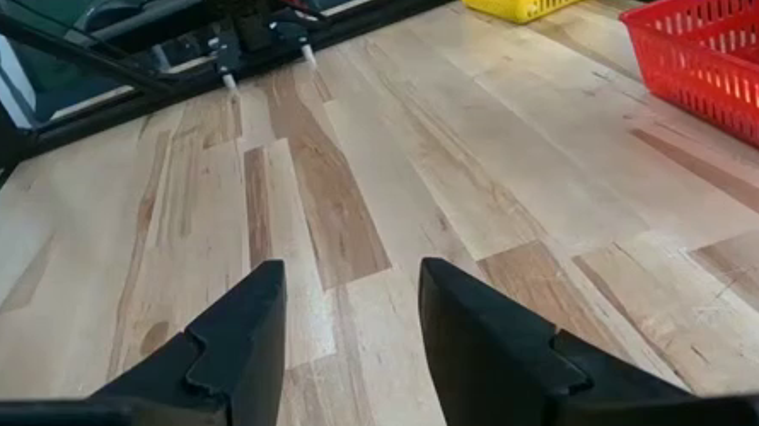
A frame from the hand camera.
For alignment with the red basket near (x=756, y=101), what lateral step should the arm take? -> right: 23.2 cm
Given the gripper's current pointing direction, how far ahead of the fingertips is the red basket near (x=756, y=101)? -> around 19.6 cm
